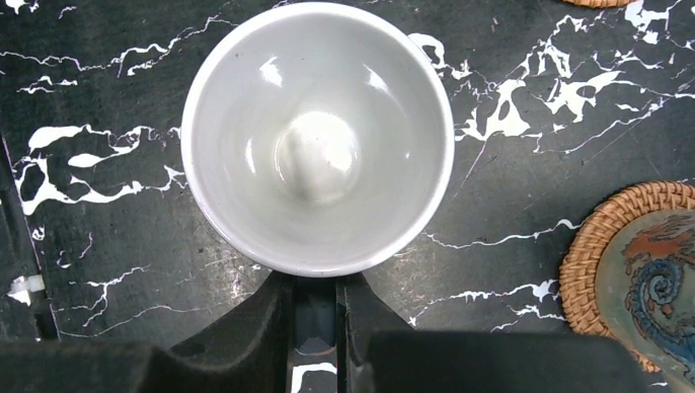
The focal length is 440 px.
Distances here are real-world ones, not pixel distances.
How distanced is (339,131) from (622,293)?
151mm

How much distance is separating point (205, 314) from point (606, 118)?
224mm

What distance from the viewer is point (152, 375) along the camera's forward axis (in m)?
0.036

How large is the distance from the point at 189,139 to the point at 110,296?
0.479 ft

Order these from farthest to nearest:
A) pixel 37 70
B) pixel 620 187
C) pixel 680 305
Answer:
pixel 620 187 → pixel 37 70 → pixel 680 305

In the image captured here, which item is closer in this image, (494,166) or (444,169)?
(444,169)

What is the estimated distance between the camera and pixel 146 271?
21.2 centimetres

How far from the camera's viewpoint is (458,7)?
0.707 feet

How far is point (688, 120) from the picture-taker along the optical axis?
0.225 metres

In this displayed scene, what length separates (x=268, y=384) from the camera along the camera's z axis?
0.073 m

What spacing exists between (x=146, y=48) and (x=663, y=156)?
26.1 centimetres

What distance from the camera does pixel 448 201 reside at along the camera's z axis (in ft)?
0.721

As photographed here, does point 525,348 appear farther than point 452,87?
No

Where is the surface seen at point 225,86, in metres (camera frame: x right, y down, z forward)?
(-0.031, -0.028, 0.112)

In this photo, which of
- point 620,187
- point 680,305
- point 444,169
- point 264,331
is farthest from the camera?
point 620,187

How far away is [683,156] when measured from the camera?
22.6 cm

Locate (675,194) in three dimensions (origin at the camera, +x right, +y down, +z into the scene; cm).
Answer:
(16.4, -0.1, 22.1)

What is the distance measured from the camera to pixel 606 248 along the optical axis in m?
0.219

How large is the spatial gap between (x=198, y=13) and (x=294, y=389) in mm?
190

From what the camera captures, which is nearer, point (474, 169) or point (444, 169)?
point (444, 169)

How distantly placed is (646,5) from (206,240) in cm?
24.6

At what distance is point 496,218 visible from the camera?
0.222 m

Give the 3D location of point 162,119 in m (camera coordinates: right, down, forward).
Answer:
(-0.088, -0.037, 0.209)
